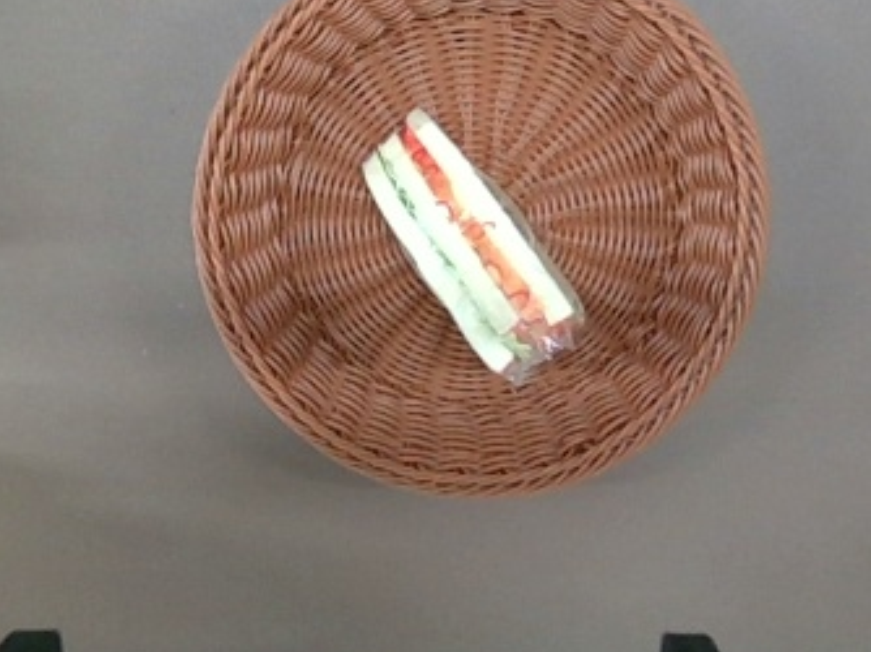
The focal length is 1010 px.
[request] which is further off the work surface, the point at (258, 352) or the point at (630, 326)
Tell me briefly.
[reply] The point at (258, 352) is higher.
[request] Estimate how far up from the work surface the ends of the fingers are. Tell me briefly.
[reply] The drop is 16.6 inches.
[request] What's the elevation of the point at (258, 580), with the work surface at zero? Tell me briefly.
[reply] It's 0.0 inches up.
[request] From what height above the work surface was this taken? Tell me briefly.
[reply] The camera is at 22.4 inches.
